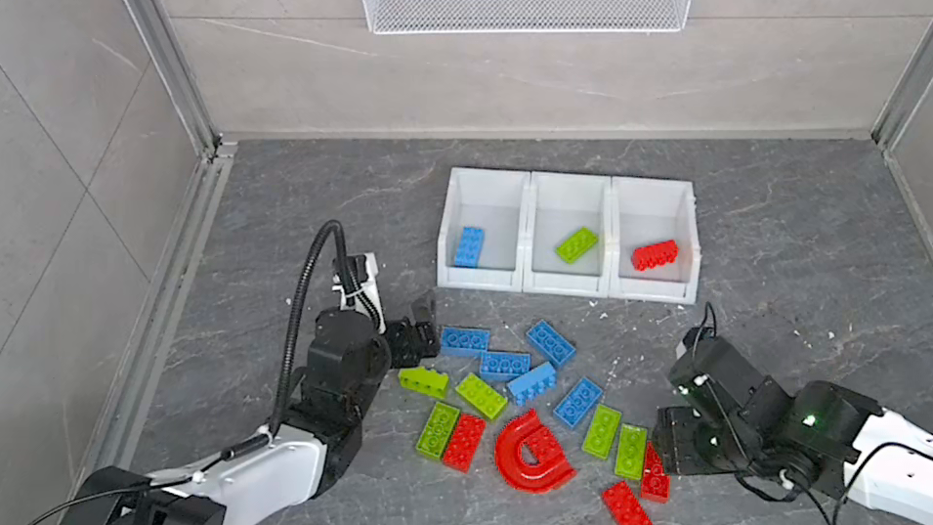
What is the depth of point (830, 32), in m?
1.108
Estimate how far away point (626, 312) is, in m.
1.015
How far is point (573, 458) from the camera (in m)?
0.879
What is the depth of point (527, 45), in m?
1.124
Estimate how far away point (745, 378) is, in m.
0.624
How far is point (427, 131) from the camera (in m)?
1.265
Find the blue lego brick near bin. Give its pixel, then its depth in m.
(469, 246), 1.069 m
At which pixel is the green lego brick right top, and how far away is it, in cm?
(574, 247), 107.4 cm
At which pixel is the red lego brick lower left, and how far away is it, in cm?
(464, 441), 87.6 cm
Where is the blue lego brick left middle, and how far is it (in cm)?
(454, 341), 96.3 cm
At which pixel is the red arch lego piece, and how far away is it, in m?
(527, 454), 0.885 m
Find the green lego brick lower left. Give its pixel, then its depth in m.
(435, 431), 0.890 m
